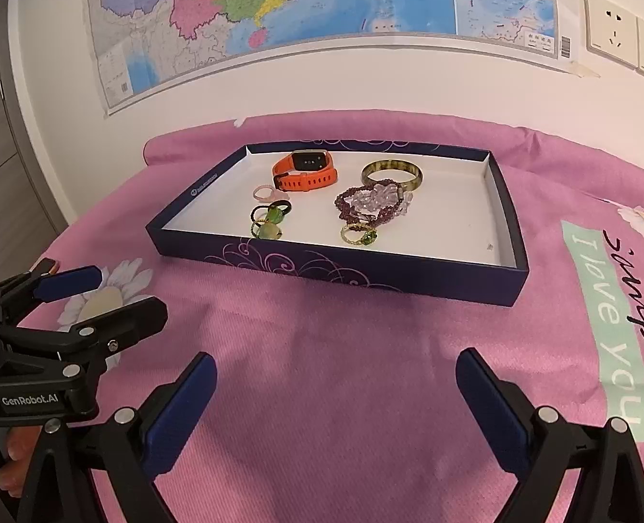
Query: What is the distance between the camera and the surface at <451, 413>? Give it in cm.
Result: The camera is 11.8 cm from the surface at <451, 413>.
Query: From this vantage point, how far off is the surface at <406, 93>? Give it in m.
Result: Maybe 0.334 m.
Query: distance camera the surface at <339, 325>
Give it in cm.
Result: I'd estimate 16.9 cm.
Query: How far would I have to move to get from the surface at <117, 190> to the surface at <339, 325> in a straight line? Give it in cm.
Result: Approximately 50.8 cm.
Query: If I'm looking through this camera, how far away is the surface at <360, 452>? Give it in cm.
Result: Somewhere near 11.3 cm.
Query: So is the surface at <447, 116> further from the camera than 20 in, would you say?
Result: Nope
